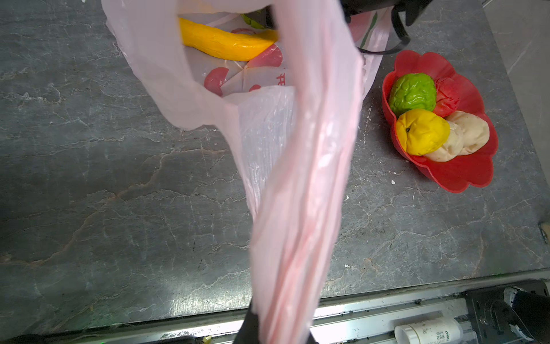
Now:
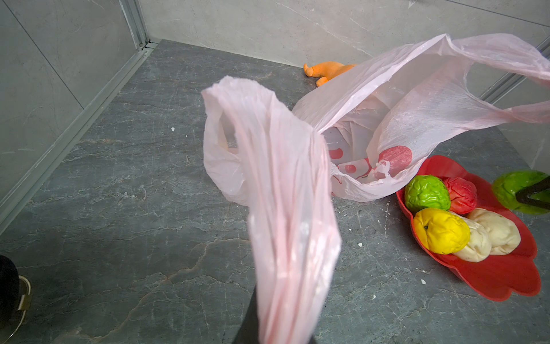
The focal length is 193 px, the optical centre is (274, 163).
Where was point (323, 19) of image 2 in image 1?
out of view
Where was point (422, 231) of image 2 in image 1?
[403, 133]
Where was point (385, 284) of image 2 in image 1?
[359, 186]
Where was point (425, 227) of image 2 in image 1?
[407, 129]
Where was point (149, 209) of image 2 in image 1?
[72, 116]
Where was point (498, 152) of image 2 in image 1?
[484, 55]
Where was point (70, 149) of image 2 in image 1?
out of view
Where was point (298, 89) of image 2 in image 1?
out of view
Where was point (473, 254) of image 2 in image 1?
[444, 154]
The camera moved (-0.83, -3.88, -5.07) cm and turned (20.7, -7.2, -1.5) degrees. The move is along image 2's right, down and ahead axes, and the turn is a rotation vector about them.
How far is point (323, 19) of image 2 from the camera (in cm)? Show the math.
Same point in image 1: out of view, so can't triangulate
Estimated depth ≈ 54.9 cm
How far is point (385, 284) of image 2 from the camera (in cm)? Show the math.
Same point in image 1: (359, 186)
Lens distortion: small, but non-square pixels can throw off triangulation
Estimated depth ≈ 31.1 cm
